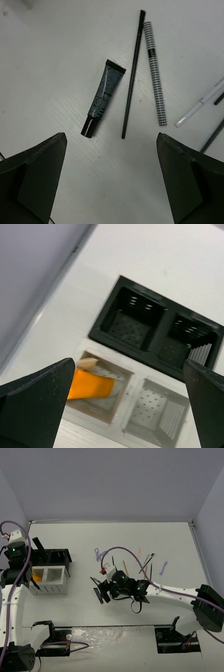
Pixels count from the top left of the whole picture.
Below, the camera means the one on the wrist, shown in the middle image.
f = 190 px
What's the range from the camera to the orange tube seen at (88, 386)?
26.2 centimetres
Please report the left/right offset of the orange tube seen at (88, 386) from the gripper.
Left: 6.2 centimetres
